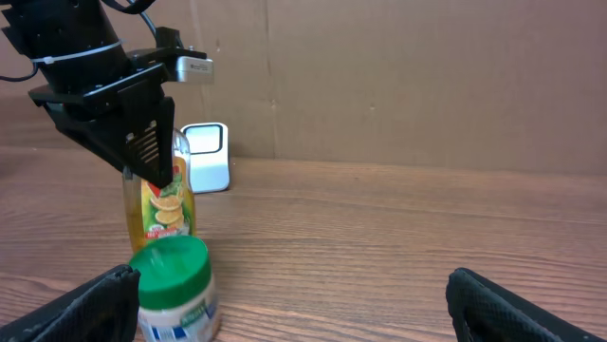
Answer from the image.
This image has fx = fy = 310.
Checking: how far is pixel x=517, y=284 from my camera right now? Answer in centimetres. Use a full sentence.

Pixel x=517, y=284 has a depth from the camera of 33.0 centimetres.

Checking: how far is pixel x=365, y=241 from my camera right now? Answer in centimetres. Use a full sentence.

Pixel x=365, y=241 has a depth from the camera of 40.2 centimetres.

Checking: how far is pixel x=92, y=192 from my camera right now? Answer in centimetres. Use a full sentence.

Pixel x=92, y=192 has a depth from the camera of 54.4 centimetres.

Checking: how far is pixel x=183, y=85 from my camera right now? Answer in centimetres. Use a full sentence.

Pixel x=183, y=85 has a depth from the camera of 63.4 centimetres.

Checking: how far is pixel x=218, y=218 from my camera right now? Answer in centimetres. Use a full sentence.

Pixel x=218, y=218 has a depth from the camera of 46.2 centimetres.

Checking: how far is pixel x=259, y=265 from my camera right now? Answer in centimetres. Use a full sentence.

Pixel x=259, y=265 has a depth from the camera of 36.6 centimetres.

